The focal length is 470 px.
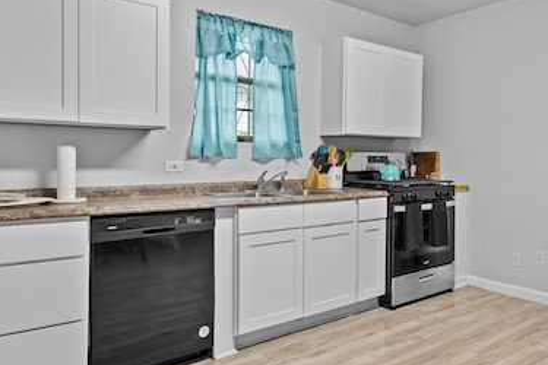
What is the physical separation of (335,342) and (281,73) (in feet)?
7.13

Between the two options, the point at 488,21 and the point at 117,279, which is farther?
the point at 488,21

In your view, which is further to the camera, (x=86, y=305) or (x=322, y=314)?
(x=322, y=314)

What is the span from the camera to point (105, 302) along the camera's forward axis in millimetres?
2510

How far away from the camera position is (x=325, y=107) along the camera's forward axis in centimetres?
418

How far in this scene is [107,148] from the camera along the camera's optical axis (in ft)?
10.6

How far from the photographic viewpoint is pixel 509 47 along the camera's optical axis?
3.93 m

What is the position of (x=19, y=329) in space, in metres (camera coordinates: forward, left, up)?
(2.31, 1.10, -0.65)

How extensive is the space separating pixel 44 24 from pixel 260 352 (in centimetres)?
220

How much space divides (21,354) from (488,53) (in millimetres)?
4076

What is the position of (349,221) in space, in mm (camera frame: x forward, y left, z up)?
(3471, -572, -288)

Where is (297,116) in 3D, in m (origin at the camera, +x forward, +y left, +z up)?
(4.07, -0.21, 0.57)

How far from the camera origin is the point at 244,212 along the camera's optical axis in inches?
116

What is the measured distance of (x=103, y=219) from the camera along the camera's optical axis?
250 centimetres

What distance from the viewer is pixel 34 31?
2669 millimetres

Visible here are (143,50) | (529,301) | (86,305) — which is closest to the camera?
(86,305)

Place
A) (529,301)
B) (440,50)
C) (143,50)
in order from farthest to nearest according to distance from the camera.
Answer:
1. (440,50)
2. (529,301)
3. (143,50)

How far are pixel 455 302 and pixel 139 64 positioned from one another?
297 cm

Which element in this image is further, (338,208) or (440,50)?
(440,50)

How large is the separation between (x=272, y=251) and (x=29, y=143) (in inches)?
60.6

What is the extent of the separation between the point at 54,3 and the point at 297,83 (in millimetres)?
1938

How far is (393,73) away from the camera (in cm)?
433

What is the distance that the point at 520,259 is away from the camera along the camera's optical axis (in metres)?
3.84
